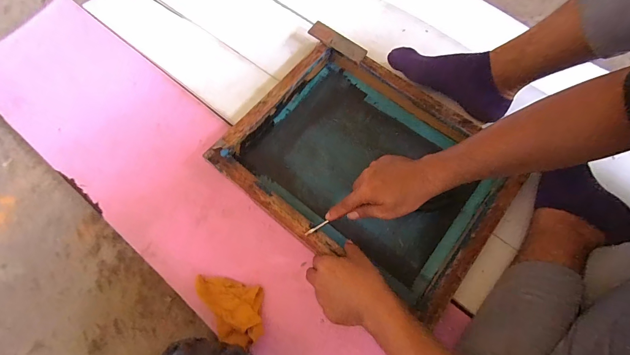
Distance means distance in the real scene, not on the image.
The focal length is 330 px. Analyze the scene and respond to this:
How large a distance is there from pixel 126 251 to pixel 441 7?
77.4cm

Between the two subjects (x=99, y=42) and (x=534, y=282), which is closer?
(x=534, y=282)

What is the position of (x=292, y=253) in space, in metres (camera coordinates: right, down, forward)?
(-0.037, 0.127, 0.544)

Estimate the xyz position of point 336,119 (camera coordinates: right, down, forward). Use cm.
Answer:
(4.0, -11.0, 61.9)

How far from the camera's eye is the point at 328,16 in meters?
0.710

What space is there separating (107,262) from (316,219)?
0.357 m

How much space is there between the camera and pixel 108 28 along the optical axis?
696mm

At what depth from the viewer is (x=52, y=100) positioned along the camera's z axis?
62.1 cm

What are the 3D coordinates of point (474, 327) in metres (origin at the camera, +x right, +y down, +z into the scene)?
(0.224, 0.211, 0.459)

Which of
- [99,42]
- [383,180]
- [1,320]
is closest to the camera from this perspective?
[383,180]

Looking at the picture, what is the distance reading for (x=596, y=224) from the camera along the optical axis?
0.489 m

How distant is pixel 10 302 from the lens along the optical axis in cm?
52.2

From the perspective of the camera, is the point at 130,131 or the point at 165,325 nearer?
the point at 165,325

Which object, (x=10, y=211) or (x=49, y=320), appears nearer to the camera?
(x=49, y=320)

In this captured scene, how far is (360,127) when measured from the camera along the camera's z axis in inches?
24.28

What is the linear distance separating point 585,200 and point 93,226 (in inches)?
31.36

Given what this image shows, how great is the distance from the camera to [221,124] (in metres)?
0.620

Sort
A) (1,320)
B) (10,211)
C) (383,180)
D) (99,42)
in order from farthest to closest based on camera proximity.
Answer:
(99,42) > (10,211) > (1,320) > (383,180)

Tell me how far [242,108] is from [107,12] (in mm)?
391

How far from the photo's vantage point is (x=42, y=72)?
638mm

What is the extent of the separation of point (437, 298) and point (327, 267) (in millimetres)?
183

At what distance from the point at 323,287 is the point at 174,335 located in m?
0.268

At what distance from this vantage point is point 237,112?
628 millimetres
